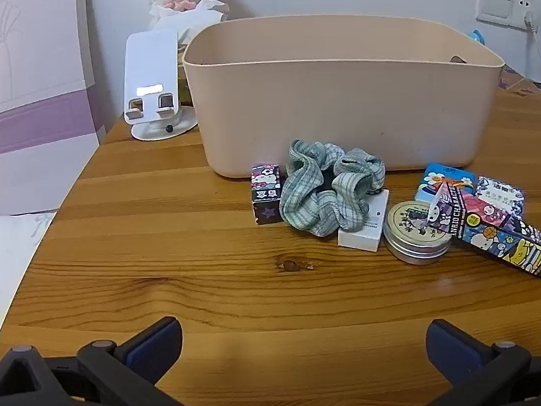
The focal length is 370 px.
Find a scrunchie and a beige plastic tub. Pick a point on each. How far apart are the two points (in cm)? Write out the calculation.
Scrunchie: at (306, 209), depth ≈ 26.8 cm
Beige plastic tub: at (381, 85), depth ≈ 27.3 cm
Gap in the image plane ≈ 11.5 cm
Depth gap = 27.3 - 26.8 = 0.5 cm
Straight-line distance = √(gap in the image plane² + depth gap²) = √(11.5² + 0.5²) = 11.5 cm
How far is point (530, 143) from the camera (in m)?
0.415
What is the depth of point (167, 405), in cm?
6.7
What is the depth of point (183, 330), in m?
0.230
